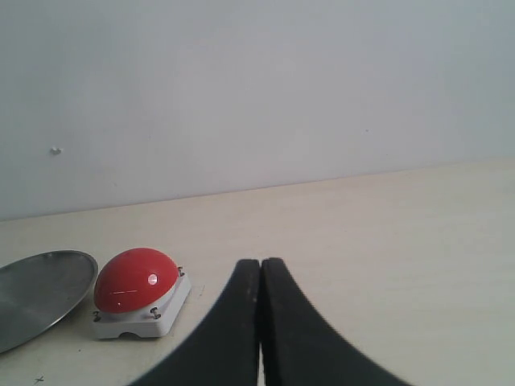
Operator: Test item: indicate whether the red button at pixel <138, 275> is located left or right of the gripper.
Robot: Left
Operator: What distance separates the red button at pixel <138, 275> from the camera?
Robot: 41 cm
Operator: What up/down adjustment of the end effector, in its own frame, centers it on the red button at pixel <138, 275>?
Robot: 17 cm down
